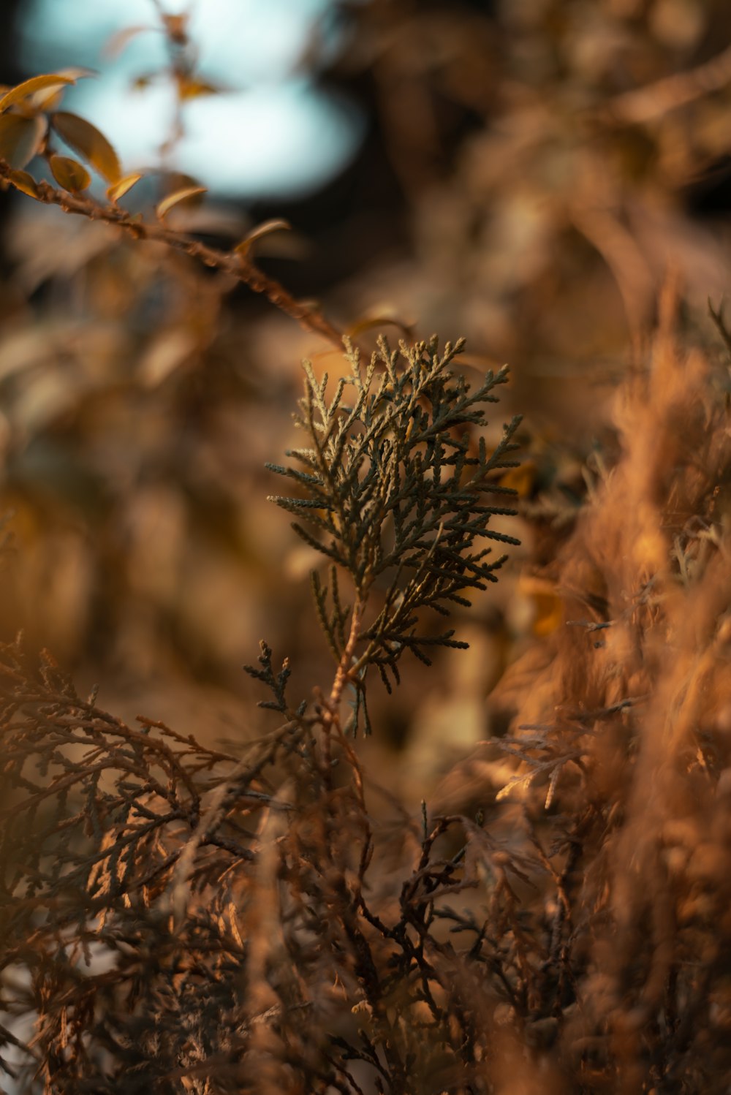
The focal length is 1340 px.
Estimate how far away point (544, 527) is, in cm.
41.7
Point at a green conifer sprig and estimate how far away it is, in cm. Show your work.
Pixel: (398, 494)
Opposite edges: (389, 684), (405, 346)
Apparent span = √((405 - 389)² + (684 - 346)²) = 338 px
Actual span ≈ 7.8 cm
Depth = focal length · actual span / apparent span = 1340 · 7.8 / 338 = 30.9 cm
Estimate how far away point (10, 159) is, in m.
0.34
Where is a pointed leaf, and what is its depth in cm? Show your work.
Pixel: (88, 143)
Opposite edges: (57, 111), (120, 176)
Apparent span = √((120 - 57)² + (176 - 111)²) = 91 px
Actual span ≈ 2.5 cm
Depth = focal length · actual span / apparent span = 1340 · 2.5 / 91 = 36.8 cm
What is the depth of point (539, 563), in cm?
41.6
